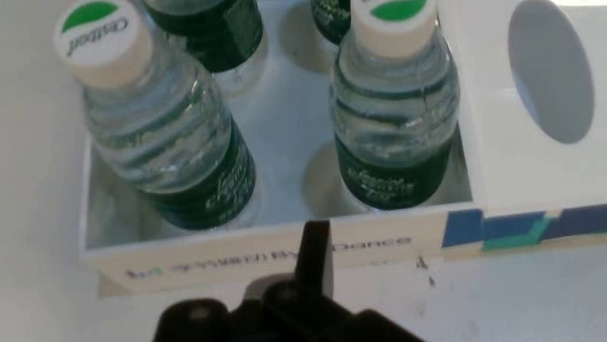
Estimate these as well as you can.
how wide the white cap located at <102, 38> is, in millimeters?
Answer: 31mm
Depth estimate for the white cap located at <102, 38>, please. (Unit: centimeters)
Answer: 24.9cm
